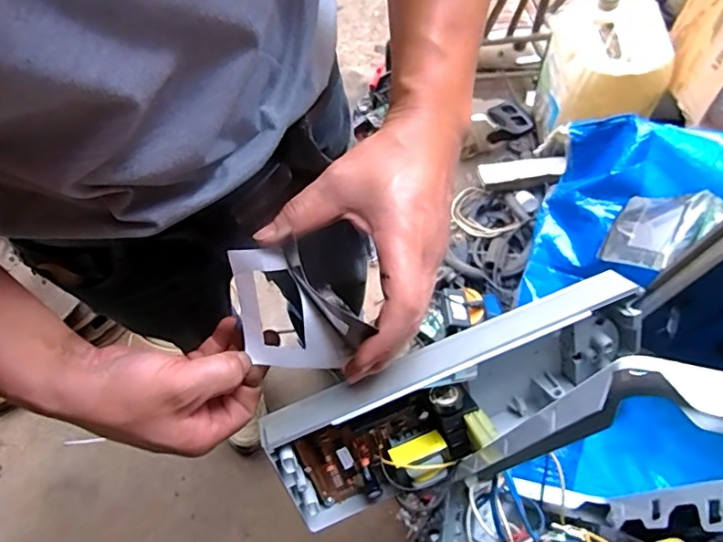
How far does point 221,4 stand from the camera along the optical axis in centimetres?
27.8

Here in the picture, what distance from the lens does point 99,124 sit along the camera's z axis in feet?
0.900

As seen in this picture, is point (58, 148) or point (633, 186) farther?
point (633, 186)

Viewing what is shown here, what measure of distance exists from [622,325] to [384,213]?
0.184 m

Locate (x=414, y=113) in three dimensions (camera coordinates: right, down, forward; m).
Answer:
(0.031, -0.095, 0.316)

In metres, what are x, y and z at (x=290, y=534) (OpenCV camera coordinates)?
(-0.155, 0.571, 1.105)

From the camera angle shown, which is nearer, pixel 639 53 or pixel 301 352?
pixel 301 352

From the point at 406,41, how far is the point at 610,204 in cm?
23.0

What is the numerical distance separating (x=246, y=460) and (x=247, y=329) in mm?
933

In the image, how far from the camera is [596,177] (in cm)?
45.1

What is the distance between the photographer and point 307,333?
33.5cm

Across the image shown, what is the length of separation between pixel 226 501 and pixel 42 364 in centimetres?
94.8

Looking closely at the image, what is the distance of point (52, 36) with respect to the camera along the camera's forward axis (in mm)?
227

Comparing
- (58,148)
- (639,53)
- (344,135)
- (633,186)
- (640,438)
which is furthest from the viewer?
(639,53)

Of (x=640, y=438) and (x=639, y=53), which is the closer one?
(x=640, y=438)

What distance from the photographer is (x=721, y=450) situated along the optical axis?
378mm

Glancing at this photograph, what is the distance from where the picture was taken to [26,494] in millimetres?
1113

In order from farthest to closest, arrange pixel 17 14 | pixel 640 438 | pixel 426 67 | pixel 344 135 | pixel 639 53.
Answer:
pixel 639 53 > pixel 344 135 > pixel 640 438 > pixel 426 67 > pixel 17 14

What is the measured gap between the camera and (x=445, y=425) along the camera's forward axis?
0.321m

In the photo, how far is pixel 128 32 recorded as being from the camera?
0.255 metres

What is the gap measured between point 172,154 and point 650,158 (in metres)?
0.372

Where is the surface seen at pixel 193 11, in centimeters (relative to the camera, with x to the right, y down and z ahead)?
(-8.8, -13.5, 26.8)

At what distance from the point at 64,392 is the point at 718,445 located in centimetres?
43.7
